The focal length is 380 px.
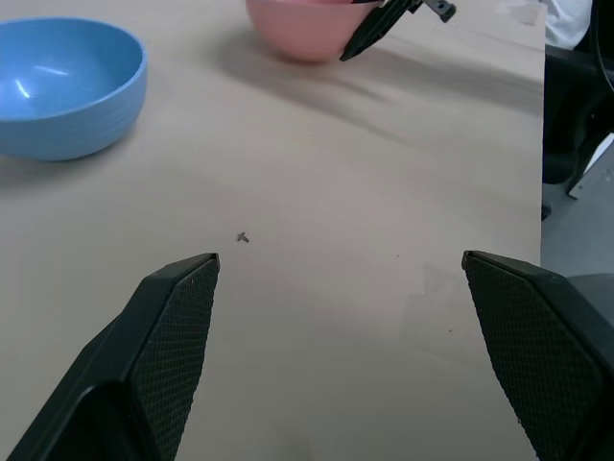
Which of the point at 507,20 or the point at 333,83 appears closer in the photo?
the point at 333,83

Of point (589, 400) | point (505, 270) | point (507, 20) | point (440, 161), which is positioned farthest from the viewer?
point (507, 20)

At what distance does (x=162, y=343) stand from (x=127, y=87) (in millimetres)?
231

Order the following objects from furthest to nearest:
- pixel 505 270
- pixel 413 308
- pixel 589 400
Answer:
pixel 413 308 > pixel 505 270 > pixel 589 400

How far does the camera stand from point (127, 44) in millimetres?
296

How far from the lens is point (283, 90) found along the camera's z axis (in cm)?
34.7

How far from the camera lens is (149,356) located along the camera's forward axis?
0.061 meters

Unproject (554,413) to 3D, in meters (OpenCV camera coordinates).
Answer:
(0.044, 0.032, 0.066)

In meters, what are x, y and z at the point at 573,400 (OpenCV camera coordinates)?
(0.044, 0.028, 0.062)

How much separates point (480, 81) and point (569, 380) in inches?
16.18

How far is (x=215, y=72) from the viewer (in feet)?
1.188

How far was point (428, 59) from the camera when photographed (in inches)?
16.46

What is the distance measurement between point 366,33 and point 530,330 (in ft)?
1.113

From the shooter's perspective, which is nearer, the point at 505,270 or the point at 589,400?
the point at 589,400

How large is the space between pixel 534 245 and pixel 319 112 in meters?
0.198

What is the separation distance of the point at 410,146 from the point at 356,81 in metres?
0.101

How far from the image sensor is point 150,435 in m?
0.061

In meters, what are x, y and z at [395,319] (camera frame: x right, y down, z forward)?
(0.049, 0.049, 0.210)

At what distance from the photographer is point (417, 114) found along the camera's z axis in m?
0.344

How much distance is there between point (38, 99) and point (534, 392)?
0.371 m

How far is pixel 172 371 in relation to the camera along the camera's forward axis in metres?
0.069

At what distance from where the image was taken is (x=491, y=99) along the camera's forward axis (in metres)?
0.378

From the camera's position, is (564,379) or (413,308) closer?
(564,379)
